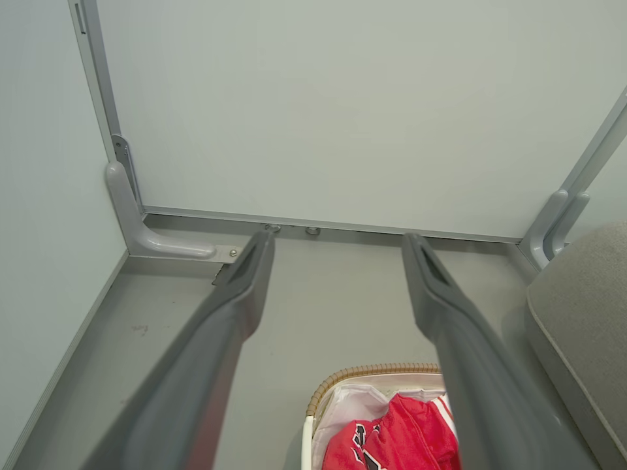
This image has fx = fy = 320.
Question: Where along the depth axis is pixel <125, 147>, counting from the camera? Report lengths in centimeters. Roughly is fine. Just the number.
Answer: 60

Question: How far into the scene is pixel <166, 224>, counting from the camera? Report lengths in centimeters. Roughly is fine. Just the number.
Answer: 77

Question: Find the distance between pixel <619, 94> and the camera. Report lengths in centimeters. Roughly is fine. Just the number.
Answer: 58

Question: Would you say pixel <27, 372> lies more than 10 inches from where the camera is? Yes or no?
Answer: yes

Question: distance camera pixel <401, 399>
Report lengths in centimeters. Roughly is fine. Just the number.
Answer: 41

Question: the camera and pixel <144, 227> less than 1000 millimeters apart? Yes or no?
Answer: yes

